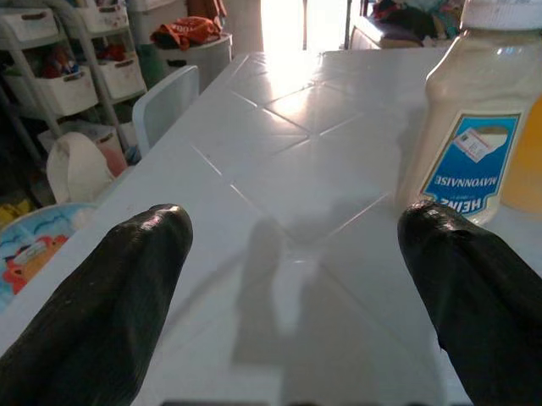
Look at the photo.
I want the depth gap: how far behind the point at (457, 278) is the pale white-capped jar at (473, 134), in cm? Tell me briefly.
Answer:
It's 11.1 centimeters deeper.
the depth at the point at (413, 381), in cm? Tell me briefly.
Answer:
Looks like 15.3 centimeters.
please estimate depth for the point at (382, 155)
Measure in cm. Tell me briefly.
Answer:
Somewhere near 31.9 centimeters.
Depth check: which is nearer the camera, the point at (157, 197) or the point at (511, 137)? Tell me briefly.
Answer:
Should be the point at (511, 137).
What's farther from the viewpoint: the point at (405, 374) or the point at (311, 267)? Tell me briefly.
Answer:
The point at (311, 267) sits farther back.
Give me the direct distance from the point at (413, 381) to the pale white-capped jar at (473, 134). Measure in cm. Tell me briefly.
Answer:
About 12.9 centimeters, straight-line.
